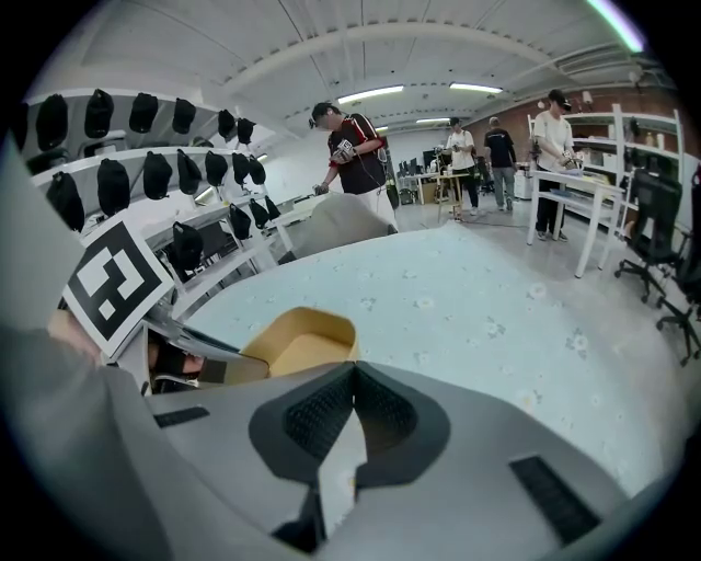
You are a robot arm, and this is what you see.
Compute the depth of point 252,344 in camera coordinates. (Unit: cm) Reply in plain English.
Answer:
In camera coordinates, point 252,344 has a depth of 15.3 centimeters.
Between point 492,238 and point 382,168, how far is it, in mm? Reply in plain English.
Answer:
The estimated distance from point 492,238 to point 382,168 is 1431 millimeters.
